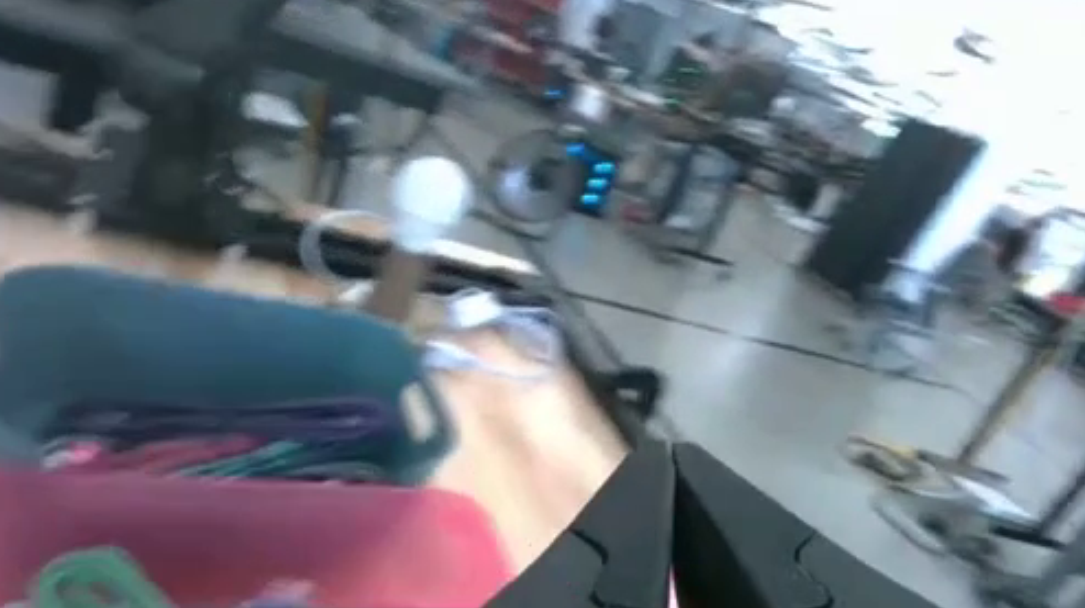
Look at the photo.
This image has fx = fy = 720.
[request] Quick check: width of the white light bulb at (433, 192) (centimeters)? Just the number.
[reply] 5.7
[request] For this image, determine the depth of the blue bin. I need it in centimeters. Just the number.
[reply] 34.7
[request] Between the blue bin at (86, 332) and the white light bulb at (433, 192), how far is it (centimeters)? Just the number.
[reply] 26.2
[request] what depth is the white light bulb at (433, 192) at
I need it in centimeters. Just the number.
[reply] 55.0
